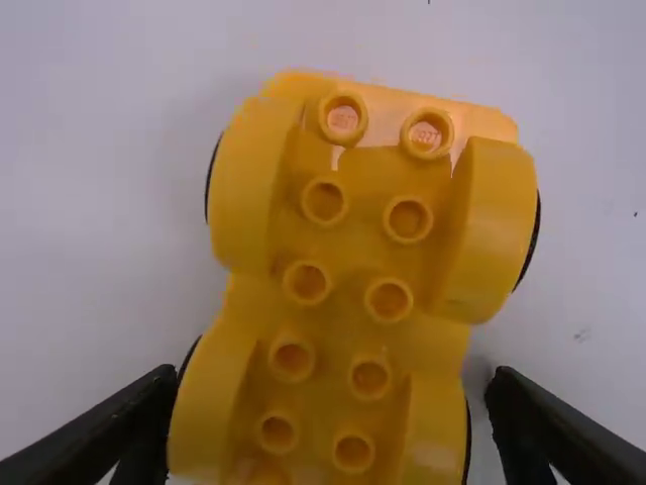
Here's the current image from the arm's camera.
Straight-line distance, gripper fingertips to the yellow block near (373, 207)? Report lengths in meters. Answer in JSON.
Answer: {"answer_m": 0.05}
